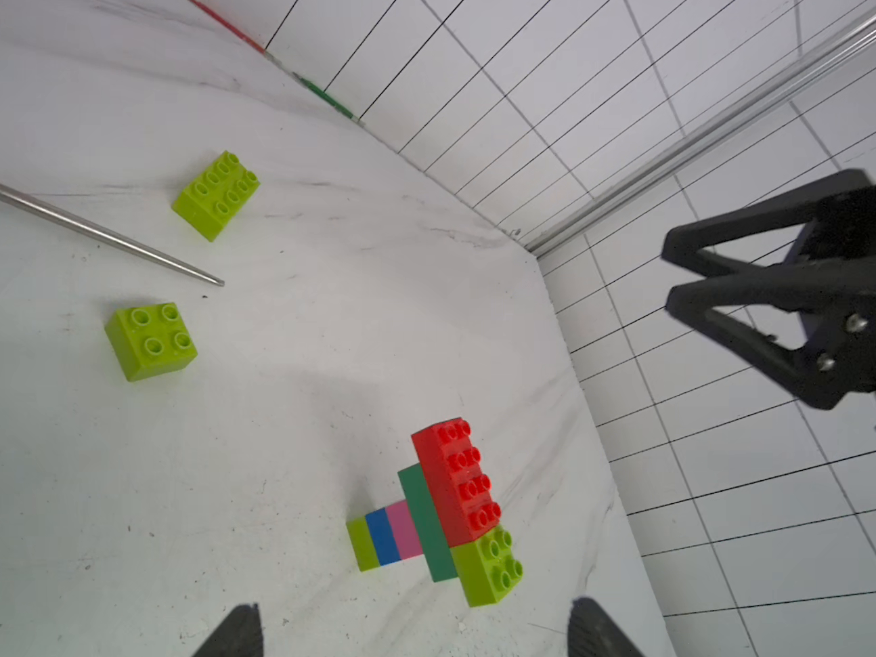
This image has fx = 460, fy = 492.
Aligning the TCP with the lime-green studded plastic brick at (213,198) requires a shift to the left.
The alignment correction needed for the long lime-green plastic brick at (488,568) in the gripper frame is 5 cm right and 12 cm down.
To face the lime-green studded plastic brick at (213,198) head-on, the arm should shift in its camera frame up.
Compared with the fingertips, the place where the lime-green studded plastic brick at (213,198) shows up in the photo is higher.
